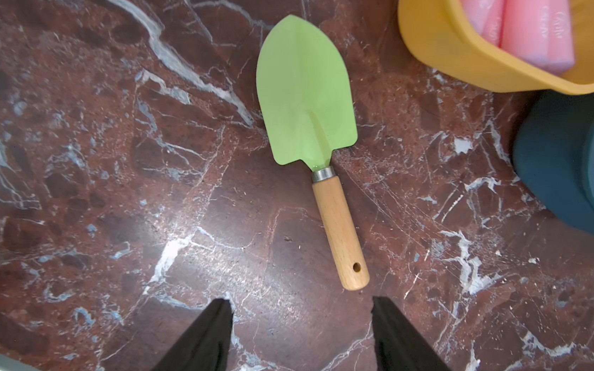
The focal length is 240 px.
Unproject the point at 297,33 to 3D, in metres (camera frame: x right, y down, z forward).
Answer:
(0.000, -0.104, 0.170)

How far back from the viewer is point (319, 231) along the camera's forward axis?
20.6cm

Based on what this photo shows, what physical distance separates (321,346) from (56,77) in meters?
0.279

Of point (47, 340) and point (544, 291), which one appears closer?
point (47, 340)

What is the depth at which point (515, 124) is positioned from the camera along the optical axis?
22.6 centimetres

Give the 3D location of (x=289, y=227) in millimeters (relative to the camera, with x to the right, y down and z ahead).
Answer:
(-6, 32, 200)

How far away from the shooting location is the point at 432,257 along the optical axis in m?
0.232

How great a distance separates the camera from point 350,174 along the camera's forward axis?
7.94 inches

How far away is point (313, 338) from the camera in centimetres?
22.2

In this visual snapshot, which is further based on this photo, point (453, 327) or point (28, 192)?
point (453, 327)

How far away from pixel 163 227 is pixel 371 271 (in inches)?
7.07

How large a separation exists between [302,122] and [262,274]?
12.1 centimetres

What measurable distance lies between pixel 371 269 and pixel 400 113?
0.438 feet

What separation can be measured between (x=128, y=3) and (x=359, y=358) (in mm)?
328

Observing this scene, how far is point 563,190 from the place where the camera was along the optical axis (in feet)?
0.637

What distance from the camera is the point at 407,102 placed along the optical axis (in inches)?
7.92

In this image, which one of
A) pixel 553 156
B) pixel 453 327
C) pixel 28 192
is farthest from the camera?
pixel 453 327

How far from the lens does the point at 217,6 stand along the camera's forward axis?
163 millimetres

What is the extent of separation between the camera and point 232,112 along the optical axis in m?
0.176

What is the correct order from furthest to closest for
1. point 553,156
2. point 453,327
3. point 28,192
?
1. point 453,327
2. point 553,156
3. point 28,192

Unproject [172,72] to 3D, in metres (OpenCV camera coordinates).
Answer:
(-0.087, -0.074, 0.164)

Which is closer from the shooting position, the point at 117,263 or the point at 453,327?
the point at 117,263

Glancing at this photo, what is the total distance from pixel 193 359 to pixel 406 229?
20.2 centimetres
